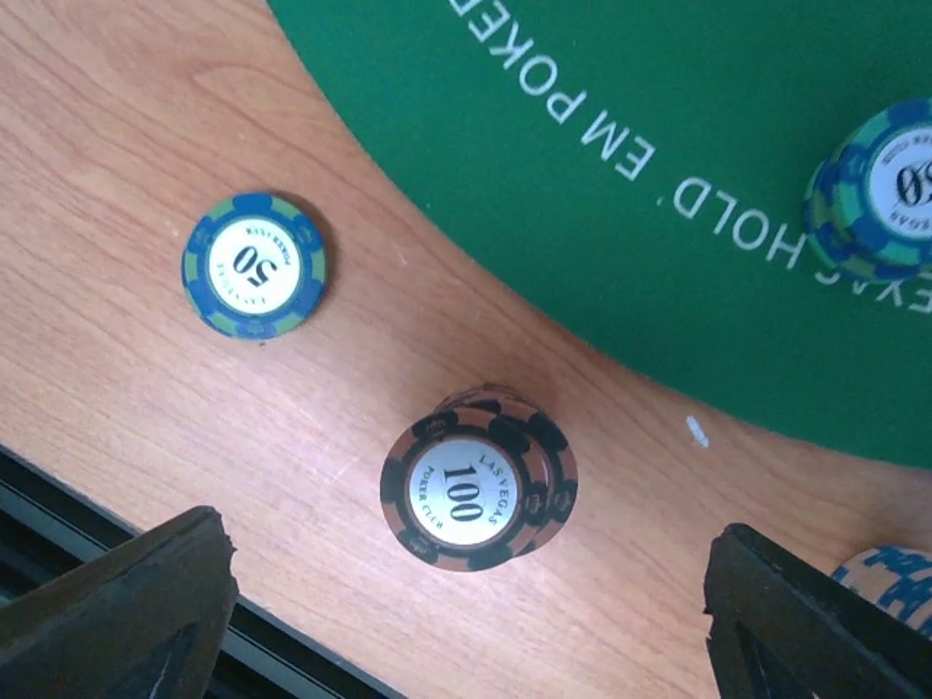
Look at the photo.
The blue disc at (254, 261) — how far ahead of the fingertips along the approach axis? 7.9 centimeters
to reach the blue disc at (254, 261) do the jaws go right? No
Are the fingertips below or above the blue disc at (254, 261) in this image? Below
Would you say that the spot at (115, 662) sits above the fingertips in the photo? No
